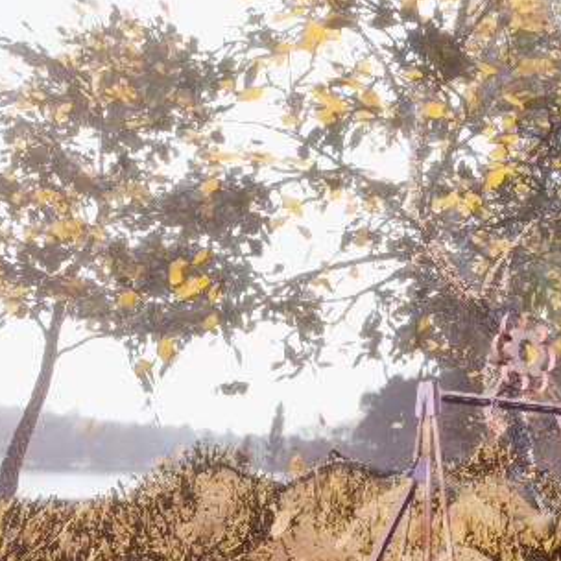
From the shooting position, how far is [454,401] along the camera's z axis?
8.02m

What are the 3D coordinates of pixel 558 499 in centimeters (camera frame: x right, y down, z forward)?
(1047, 802, 2241)

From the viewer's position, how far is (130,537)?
20.3 metres

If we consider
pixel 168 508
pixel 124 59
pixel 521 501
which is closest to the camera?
pixel 521 501

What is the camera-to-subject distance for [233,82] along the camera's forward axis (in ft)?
48.0

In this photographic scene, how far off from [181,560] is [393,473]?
9306 millimetres

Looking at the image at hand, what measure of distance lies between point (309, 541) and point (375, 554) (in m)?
13.7

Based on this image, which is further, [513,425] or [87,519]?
[513,425]

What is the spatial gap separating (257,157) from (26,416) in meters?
26.5

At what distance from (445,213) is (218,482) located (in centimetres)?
4415

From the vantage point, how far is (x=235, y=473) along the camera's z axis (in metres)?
24.3

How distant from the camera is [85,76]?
43.0 meters

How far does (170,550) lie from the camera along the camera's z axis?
20.3m

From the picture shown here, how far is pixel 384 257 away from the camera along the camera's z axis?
22804 mm

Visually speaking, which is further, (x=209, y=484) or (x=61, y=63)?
(x=61, y=63)

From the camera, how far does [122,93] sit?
1614 inches

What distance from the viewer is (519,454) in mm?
26453

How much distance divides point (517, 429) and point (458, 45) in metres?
17.4

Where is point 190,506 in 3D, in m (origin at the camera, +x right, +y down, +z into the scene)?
(-2.56, 7.03, 22.17)

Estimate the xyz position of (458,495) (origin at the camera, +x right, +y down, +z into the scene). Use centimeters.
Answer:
(627, 716, 2123)

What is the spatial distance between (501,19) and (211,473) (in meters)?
18.7

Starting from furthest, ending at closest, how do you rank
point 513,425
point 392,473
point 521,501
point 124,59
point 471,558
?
point 124,59, point 513,425, point 392,473, point 521,501, point 471,558

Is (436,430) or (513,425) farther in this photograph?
(513,425)
